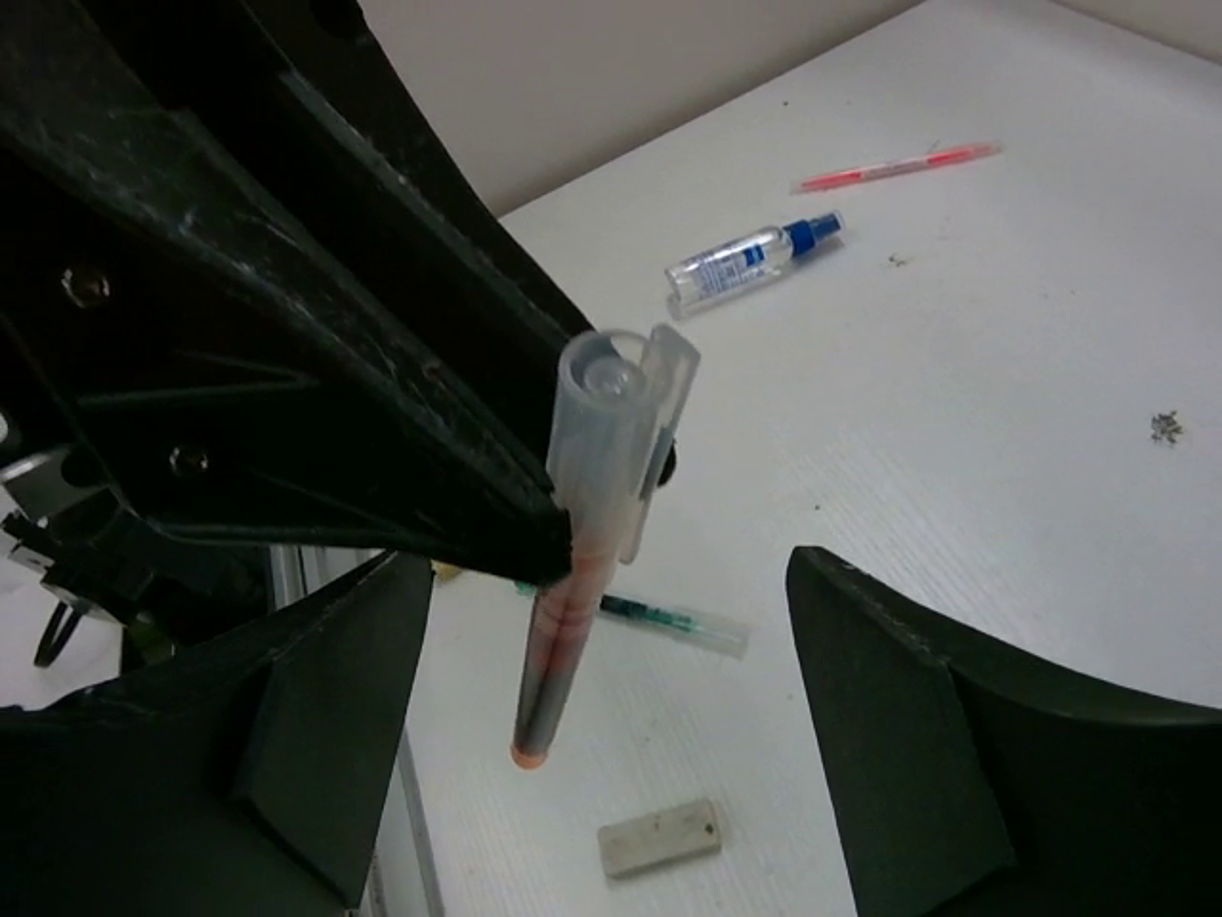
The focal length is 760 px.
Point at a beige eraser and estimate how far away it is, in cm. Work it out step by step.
Pixel: (684, 831)
Endpoints: (601, 855), (717, 823)
Apparent size = sqrt((717 - 601)^2 + (855 - 823)^2) = 120 px
True size: about 5.4 cm
Depth = focal length * true size / apparent size = 760 * 5.4 / 120 = 34.2 cm
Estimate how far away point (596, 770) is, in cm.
37.0
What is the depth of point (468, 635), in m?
0.438
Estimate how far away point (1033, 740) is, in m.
0.061
